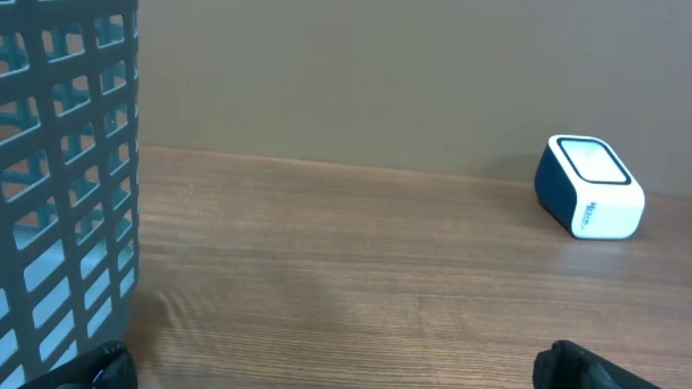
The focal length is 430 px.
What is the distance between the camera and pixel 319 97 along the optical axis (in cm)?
58.9

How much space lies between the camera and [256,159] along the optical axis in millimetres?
613

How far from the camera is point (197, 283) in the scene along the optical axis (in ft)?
1.209

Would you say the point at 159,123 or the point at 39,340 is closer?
the point at 39,340

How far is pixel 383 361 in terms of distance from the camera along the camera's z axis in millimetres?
314

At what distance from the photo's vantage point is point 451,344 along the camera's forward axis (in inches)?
13.23

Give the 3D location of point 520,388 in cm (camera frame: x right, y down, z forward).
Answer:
(12.6, 14.0, 30.4)

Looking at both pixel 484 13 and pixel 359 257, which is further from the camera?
pixel 484 13

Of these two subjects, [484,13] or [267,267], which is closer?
[267,267]

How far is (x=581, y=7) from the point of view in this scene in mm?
536

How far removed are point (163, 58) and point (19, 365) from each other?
1.542ft

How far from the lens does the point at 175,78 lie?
1.891 feet

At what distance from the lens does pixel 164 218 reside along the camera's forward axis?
453mm

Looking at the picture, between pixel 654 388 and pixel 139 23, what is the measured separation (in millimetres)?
621

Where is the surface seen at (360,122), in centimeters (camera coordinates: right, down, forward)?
(2.0, -10.0, 60.5)

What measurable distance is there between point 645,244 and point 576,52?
0.256 metres

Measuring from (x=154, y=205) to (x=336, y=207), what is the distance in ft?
0.677

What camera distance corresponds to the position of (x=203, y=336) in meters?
0.316

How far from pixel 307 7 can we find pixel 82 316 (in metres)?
0.438

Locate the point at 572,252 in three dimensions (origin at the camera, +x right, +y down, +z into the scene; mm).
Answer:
(254, 65, 480)

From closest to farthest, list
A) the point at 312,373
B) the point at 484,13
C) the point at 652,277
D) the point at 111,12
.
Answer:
the point at 111,12
the point at 312,373
the point at 652,277
the point at 484,13

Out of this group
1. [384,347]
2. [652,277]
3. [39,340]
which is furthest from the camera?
[652,277]

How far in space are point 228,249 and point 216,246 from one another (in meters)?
0.013
